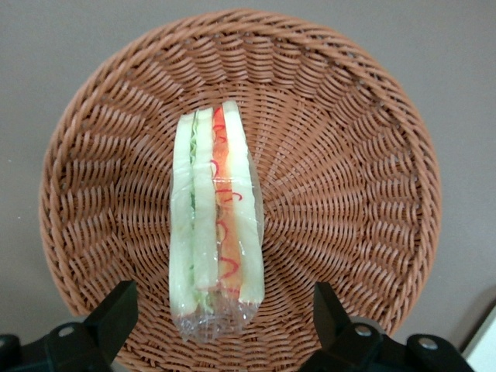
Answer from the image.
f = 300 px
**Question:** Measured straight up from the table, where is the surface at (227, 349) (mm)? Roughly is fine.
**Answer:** 28

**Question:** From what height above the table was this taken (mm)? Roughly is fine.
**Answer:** 269

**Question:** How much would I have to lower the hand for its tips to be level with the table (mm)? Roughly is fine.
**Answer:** 115

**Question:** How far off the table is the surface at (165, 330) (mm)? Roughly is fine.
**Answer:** 29

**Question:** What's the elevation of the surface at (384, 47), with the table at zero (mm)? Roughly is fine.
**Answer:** 0

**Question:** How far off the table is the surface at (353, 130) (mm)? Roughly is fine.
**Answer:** 21

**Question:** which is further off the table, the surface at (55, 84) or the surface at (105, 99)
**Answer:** surface at (105, 99)

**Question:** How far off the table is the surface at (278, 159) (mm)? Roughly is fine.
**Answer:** 15

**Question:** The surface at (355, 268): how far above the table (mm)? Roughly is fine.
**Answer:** 18

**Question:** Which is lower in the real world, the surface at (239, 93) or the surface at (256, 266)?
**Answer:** surface at (239, 93)

